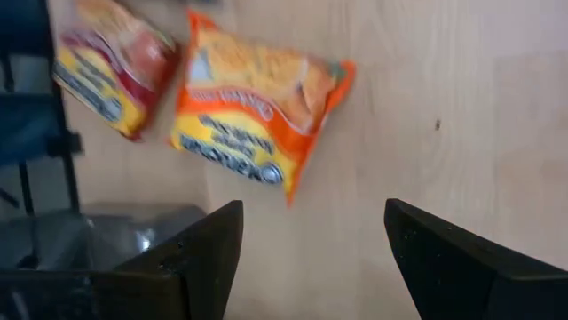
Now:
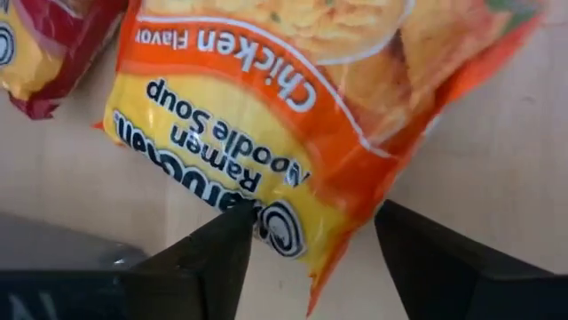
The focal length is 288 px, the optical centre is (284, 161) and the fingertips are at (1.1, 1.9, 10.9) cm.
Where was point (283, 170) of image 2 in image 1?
[265, 148]
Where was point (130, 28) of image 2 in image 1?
[183, 93]
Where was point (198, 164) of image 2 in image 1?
[225, 151]
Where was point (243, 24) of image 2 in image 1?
[238, 86]
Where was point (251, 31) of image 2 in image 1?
[242, 89]
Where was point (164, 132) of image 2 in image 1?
[209, 138]
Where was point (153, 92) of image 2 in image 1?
[202, 120]
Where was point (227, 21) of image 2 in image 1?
[231, 85]
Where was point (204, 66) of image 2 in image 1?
[224, 105]
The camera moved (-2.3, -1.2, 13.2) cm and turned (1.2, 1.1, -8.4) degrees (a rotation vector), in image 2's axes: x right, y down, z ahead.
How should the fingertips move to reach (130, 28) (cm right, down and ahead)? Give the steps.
Same point in image 1: (183, 93)
Lens distortion: small
Corrected for the turn = (183, 93) rotated by (-1.2, -1.1, 8.4) degrees = (188, 84)
Parallax in x = 188 - 130 = 58 px
Pixels from centre = 188 - 284 = -96 px
Depth = (focal length · move right - pixels from centre · move ahead) / parallax = (288 · (-2.3) - (-96) · 13.2) / 58 = (-662.4 - (-1267.2)) / 58 = 604.8 / 58 = 10.4 cm
Right of the camera = (x - centre x) · depth / focal length = (130 - 284) · 10.4 / 288 = -5.6 cm
Down from the camera = (y - centre y) · depth / focal length = (28 - 161) · 10.4 / 288 = -4.8 cm
From the fingertips = (right, down, depth) - fingertips = (-5.6, -4.8, 10.4) - (1.1, 1.9, 10.9) = (-6.7, -6.7, -0.5) cm
Would closing now pinch that exact spot? no
